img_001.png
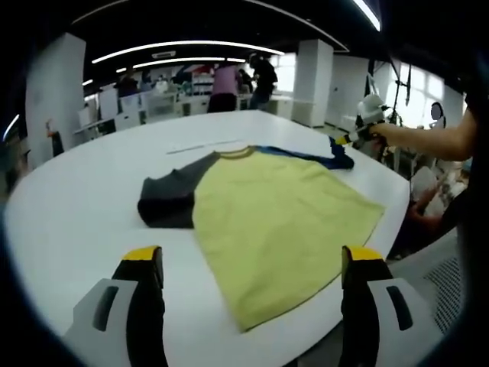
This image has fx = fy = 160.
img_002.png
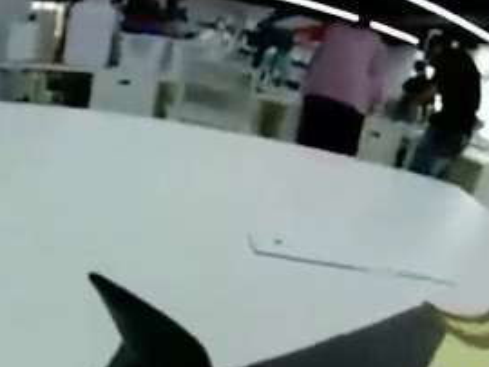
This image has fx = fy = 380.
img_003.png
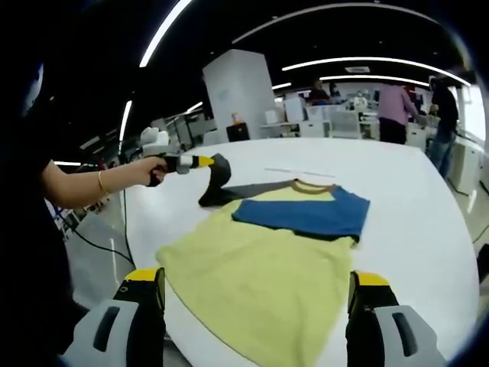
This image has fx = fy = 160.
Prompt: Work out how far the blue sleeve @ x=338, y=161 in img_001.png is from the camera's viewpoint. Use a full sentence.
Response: The blue sleeve @ x=338, y=161 in img_001.png is at a depth of 0.466 m.

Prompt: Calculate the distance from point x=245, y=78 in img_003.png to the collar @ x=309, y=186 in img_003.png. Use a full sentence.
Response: The distance of point x=245, y=78 in img_003.png from the collar @ x=309, y=186 in img_003.png is about 3.171 m.

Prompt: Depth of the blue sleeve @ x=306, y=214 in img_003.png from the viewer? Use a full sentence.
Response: The camera sees the blue sleeve @ x=306, y=214 in img_003.png at a depth of 0.335 m.

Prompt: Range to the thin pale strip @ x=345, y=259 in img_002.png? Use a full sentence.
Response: Judging by eye, the thin pale strip @ x=345, y=259 in img_002.png is 0.441 m from the camera.

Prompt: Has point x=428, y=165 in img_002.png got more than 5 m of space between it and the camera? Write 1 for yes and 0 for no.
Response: 0

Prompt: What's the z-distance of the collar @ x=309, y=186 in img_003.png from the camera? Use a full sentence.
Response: The collar @ x=309, y=186 in img_003.png has a depth from the camera of 0.445 m.

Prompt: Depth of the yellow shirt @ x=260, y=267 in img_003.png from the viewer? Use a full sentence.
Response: The yellow shirt @ x=260, y=267 in img_003.png sits 0.248 m from the camera.

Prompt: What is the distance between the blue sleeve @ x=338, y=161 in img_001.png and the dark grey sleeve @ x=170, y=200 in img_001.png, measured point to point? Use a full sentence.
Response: A straight line from the blue sleeve @ x=338, y=161 in img_001.png to the dark grey sleeve @ x=170, y=200 in img_001.png would be 0.482 m long.

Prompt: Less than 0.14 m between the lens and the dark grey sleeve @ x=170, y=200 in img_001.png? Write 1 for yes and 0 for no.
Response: 0

